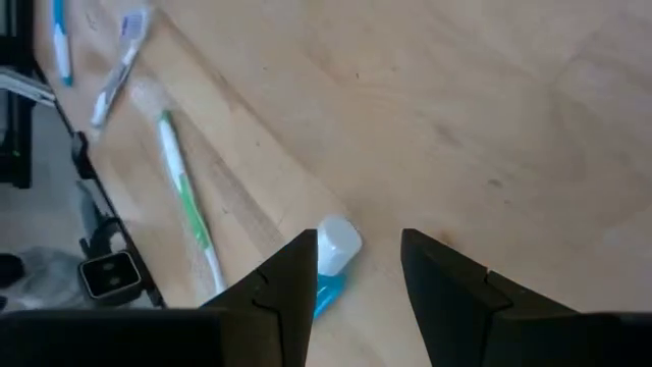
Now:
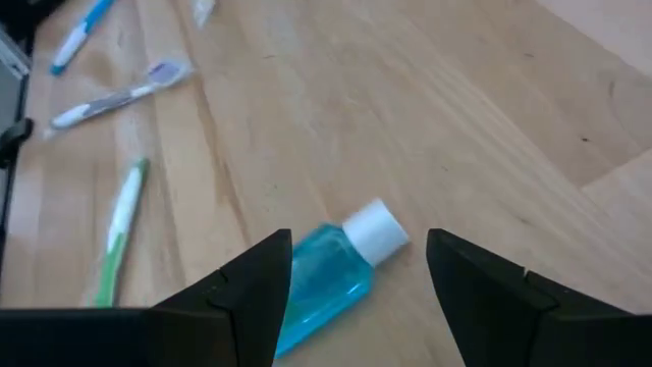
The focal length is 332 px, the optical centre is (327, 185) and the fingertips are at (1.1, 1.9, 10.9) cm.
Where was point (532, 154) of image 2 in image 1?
out of view
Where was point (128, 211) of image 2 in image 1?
[176, 155]
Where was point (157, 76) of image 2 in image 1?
[129, 32]
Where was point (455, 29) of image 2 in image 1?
out of view
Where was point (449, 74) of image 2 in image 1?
out of view
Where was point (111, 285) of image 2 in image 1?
[196, 212]
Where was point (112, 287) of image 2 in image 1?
[198, 213]
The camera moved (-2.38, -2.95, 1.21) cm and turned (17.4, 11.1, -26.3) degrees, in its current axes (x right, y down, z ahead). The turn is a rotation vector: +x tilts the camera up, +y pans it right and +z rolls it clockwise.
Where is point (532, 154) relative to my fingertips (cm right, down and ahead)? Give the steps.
Match in image 1: out of view, so can't triangulate
Estimated depth ≈ 13.8 cm
Right of the camera = (x − centre x) × depth ÷ focal length = (532 − 327) × 13.8 ÷ 332 = 8.5 cm
Down from the camera = (y − centre y) × depth ÷ focal length = (154 − 185) × 13.8 ÷ 332 = -1.3 cm
Offset = (right, down, depth) − fingertips = (8.5, -1.3, 13.8) − (1.1, 1.9, 10.9) = (7.4, -3.2, 2.9) cm
Would the fingertips close on that exact spot? no
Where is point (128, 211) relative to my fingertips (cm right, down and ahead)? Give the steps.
Match in image 1: (176, 155)
Lens distortion: small
Without the rotation = (176, 155) rotated by (-17.4, -11.1, 26.3) degrees = (104, 169)
Shift in y = 169 − 211 = -42 px
Pixels from centre = 169 − 185 = -16 px
Depth = (focal length × move down − pixels from centre × move ahead) ÷ shift = (332 × (-2.95) − (-16) × 1.21) ÷ (-42) = (-979.4 − (-19.36)) ÷ (-42) = -960.04 ÷ (-42) = 22.9 cm
Right of the camera = (x − centre x) × depth ÷ focal length = (128 − 327) × 22.9 ÷ 332 = -13.7 cm
Down from the camera = (y − centre y) × depth ÷ focal length = (211 − 185) × 22.9 ÷ 332 = 1.8 cm
Offset = (right, down, depth) − fingertips = (-13.7, 1.8, 22.9) − (1.1, 1.9, 10.9) = (-14.8, -0.1, 12.0) cm
Would the fingertips close on that exact spot? no
